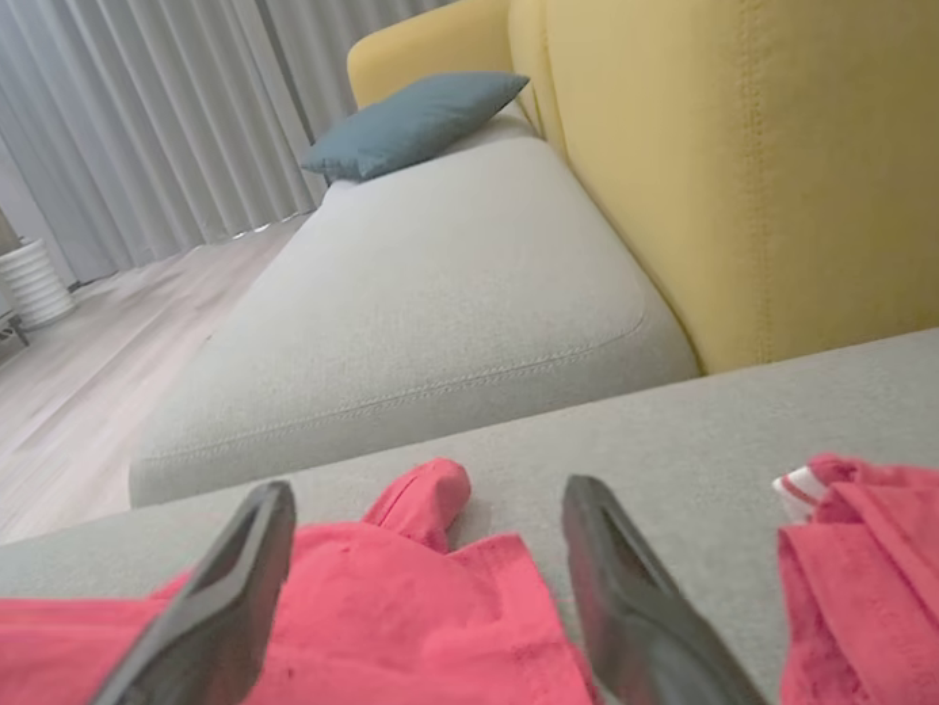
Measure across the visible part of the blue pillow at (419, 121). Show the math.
Physical size ≈ 53.0 cm
Opposite edges: (320, 173), (513, 73)
Apparent size = √((513 - 320)² + (173 - 73)²) = 217 px
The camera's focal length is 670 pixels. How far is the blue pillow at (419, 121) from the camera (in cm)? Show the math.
Distance = focal length × physical size / apparent size = 670 × 53.0 / 217 = 163.6 cm
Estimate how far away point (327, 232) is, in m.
1.126
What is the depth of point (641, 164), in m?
0.650
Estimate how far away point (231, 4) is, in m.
3.192
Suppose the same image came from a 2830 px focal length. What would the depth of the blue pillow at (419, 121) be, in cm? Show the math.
Distance = focal length × physical size / apparent size = 2830 × 53.0 / 217 = 691.2 cm
